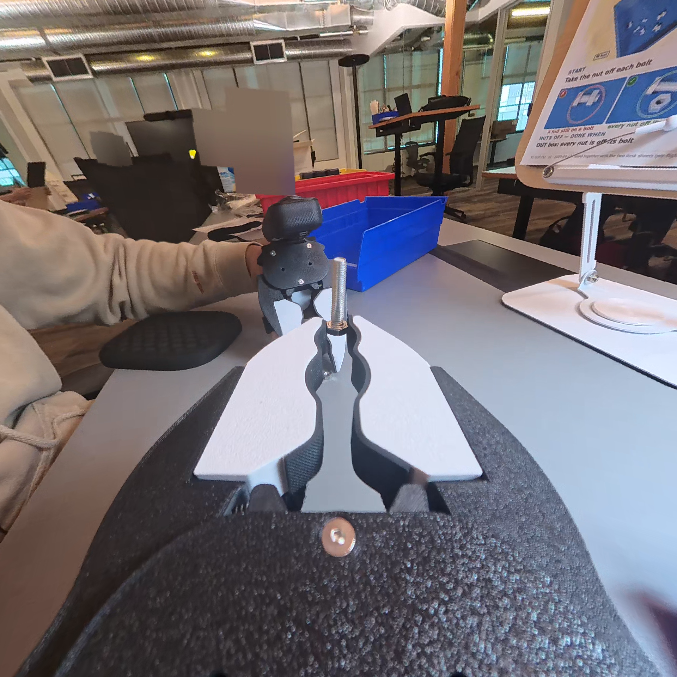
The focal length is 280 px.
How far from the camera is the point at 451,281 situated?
0.48m

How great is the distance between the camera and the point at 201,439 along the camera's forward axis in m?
0.07

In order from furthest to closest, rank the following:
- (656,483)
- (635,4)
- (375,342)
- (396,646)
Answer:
(635,4), (656,483), (375,342), (396,646)

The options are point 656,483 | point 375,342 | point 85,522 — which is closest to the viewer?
point 375,342

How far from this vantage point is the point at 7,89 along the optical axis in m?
4.89

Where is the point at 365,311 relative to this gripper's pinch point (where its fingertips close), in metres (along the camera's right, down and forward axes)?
(0.040, -0.032, 0.283)

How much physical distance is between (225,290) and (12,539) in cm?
32.0

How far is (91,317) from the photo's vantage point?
1.407 feet

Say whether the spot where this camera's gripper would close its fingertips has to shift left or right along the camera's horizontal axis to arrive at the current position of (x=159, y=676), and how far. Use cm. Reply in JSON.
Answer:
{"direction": "left", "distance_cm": 2.3}

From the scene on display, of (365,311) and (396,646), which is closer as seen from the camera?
(396,646)

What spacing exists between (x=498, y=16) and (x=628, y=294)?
626.0cm

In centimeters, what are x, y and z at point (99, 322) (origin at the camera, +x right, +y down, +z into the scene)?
(-37.6, -2.5, 44.6)

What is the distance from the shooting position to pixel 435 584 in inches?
1.74

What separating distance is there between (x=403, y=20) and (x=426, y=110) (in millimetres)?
2818

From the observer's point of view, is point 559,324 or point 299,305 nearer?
point 299,305

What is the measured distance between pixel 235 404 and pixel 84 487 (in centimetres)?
25.6

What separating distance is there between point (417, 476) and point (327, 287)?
27.0 cm

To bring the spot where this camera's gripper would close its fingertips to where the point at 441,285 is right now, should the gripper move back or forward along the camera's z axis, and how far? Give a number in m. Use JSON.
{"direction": "forward", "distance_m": 0.326}

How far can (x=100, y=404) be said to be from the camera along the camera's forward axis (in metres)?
0.32

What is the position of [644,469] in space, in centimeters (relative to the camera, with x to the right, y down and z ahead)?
(21.0, 9.0, 19.5)

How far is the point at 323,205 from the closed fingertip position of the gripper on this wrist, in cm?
81.5

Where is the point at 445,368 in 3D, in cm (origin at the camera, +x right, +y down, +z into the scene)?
(11.4, 3.2, 30.3)

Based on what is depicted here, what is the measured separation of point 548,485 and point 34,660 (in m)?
0.09

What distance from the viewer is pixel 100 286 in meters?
0.41

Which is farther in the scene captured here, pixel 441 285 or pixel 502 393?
pixel 441 285

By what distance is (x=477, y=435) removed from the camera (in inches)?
2.84

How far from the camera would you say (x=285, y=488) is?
0.07m
